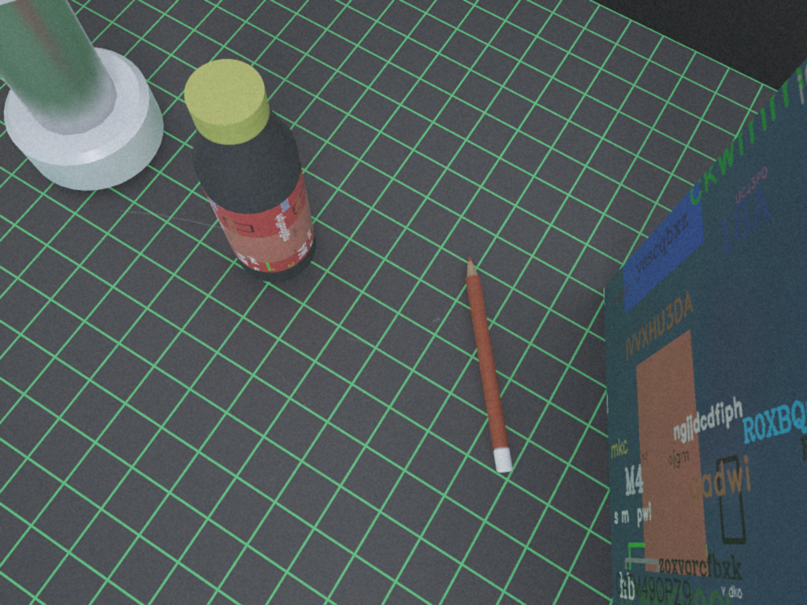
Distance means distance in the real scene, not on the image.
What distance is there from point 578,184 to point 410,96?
11.8 cm

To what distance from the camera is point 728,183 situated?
244 millimetres

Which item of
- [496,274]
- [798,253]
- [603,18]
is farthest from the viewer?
[603,18]

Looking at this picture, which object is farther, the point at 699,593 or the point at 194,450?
the point at 194,450

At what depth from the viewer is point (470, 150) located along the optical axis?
41.1 cm

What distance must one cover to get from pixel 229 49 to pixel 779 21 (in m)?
0.543

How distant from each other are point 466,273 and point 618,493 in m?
0.139

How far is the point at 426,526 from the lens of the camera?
0.335m

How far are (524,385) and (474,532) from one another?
0.081 metres

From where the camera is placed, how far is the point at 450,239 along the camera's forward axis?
1.278ft

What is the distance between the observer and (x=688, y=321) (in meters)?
0.268

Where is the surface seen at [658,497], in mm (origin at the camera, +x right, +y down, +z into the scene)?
(107, 82, 282)

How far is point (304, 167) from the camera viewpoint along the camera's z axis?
40.2 centimetres

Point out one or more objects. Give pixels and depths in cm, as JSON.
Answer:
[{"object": "pen", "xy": [488, 371], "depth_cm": 35.5}]

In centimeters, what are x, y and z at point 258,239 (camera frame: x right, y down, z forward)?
(-7.0, -3.1, 32.3)

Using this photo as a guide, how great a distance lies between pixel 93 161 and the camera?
363mm

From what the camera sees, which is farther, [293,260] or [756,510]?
[293,260]

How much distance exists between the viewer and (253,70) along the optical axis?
0.258 m
